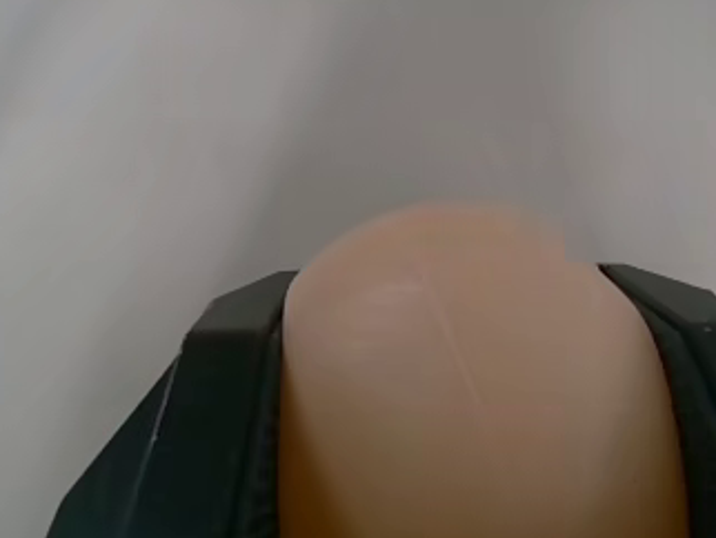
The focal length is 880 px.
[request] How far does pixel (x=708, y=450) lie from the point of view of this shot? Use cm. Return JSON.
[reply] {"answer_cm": 6.5}
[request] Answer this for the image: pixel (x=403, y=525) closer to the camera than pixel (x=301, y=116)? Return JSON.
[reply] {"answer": true}
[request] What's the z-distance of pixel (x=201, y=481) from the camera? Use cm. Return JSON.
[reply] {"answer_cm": 6.2}
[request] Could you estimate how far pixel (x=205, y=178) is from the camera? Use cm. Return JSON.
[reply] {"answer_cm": 14.3}
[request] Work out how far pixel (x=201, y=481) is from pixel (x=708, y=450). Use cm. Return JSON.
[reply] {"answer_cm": 3.7}
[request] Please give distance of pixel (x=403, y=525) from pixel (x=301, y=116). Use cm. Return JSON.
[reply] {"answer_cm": 9.3}
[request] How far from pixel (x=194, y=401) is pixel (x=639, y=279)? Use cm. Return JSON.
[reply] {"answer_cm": 4.4}
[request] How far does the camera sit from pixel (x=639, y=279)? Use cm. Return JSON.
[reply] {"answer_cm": 8.5}
